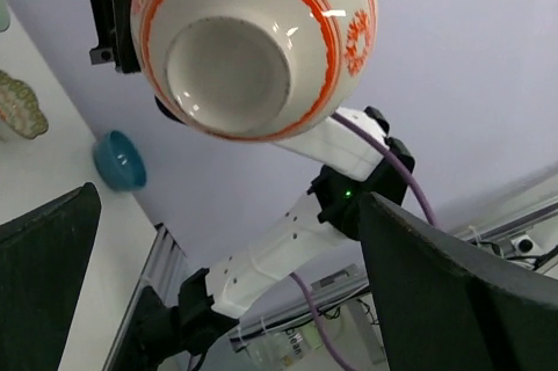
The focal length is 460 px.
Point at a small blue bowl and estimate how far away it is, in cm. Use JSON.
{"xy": [120, 162], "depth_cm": 83.1}
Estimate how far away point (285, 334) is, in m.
1.01
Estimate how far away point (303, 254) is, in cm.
54.1
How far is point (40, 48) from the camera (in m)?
0.81
